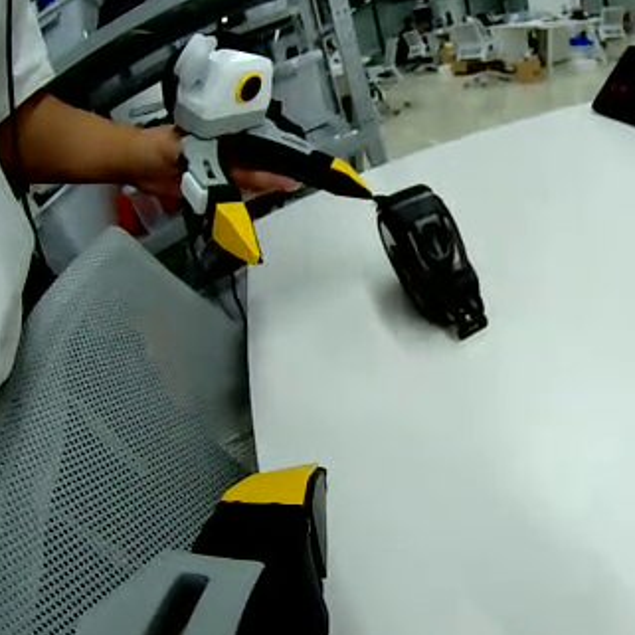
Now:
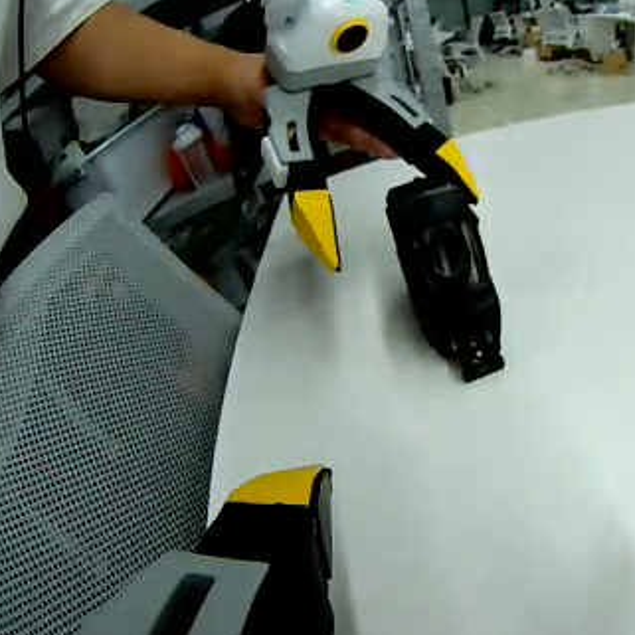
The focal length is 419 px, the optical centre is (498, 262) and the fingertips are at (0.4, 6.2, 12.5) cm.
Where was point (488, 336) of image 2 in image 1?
[472, 303]
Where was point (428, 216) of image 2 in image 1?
[419, 215]
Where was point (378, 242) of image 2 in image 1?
[357, 251]
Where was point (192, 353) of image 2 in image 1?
[207, 363]
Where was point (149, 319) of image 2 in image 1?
[164, 338]
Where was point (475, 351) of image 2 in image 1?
[464, 315]
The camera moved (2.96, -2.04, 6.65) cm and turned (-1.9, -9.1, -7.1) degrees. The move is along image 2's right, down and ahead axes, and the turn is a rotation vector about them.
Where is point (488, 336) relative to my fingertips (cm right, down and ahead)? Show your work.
Same point in image 1: (472, 303)
Lens distortion: small
Corrected for the turn = (472, 303) rotated by (1.9, 9.1, 7.1) degrees = (535, 290)
Parallax in x = 535 - 488 = 47 px
Pixels from centre = 535 - 498 = 37 px
Depth = (focal length · move right - pixels from centre · move ahead) / parallax = (419 · 2.96 - 37 · 6.65) / 47 = (1240.24 - 246.05) / 47 = 994.19 / 47 = 21.2 cm
Right of the camera = (x - centre x) · depth / focal length = (488 - 498) · 21.2 / 419 = -0.5 cm
Down from the camera = (y - centre y) · depth / focal length = (336 - 262) · 21.2 / 419 = 3.7 cm
From the fingertips = (right, down, depth) - fingertips = (-0.5, 3.7, 21.2) - (0.4, 6.2, 12.5) = (-0.9, -2.5, 8.7) cm
Would closing now pinch that exact spot? no
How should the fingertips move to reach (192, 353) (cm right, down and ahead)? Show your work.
Same point in image 1: (207, 363)
Lens distortion: too large to triangulate
Depth by eye ≈ 23.6 cm
Right of the camera ≈ -21.8 cm
Down from the camera ≈ 6.4 cm
From the fingertips = (right, down, depth) - fingertips = (-21.8, 6.4, 23.6) - (0.4, 6.2, 12.5) = (-22.2, 0.2, 11.1) cm
Would closing now pinch that exact spot? no
